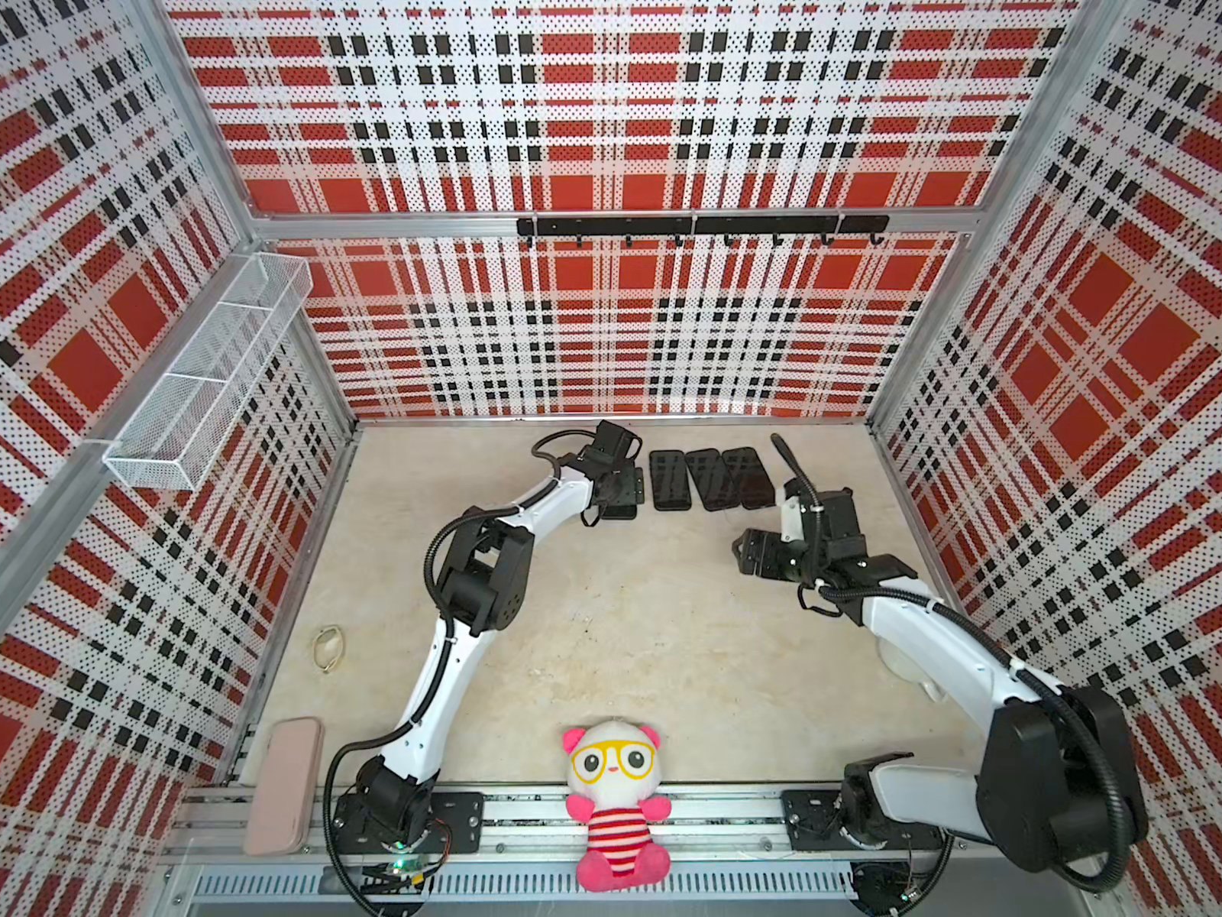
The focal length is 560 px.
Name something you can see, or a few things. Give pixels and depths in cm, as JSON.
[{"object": "black phone case", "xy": [710, 472], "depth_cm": 112.1}, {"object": "white-edged phone", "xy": [748, 474], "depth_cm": 115.7}, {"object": "black phone case", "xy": [669, 468], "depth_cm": 113.1}, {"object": "white wire mesh basket", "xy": [170, 441], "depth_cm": 69.3}, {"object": "pink panda plush toy", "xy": [615, 764], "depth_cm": 72.2}]
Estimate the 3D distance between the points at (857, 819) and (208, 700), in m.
0.902
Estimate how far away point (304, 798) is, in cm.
74.8
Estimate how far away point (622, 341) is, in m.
1.136
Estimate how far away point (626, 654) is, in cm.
90.1
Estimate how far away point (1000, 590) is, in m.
0.914
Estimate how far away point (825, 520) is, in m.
0.675
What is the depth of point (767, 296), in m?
1.056
